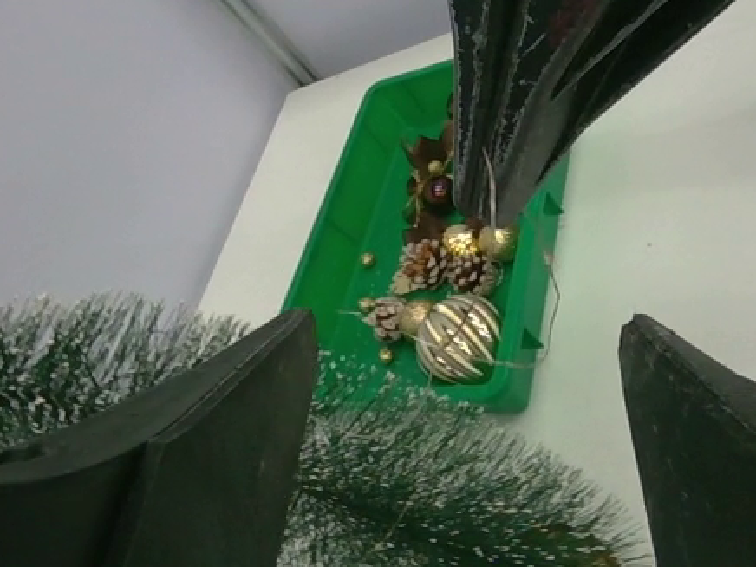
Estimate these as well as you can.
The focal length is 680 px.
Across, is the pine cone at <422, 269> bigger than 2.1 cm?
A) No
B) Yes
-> B
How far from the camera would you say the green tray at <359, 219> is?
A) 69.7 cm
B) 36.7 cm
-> A
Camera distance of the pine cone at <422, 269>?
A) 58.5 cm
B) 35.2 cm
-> A
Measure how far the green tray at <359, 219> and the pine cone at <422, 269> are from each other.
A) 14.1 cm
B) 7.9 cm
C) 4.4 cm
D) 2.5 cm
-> A
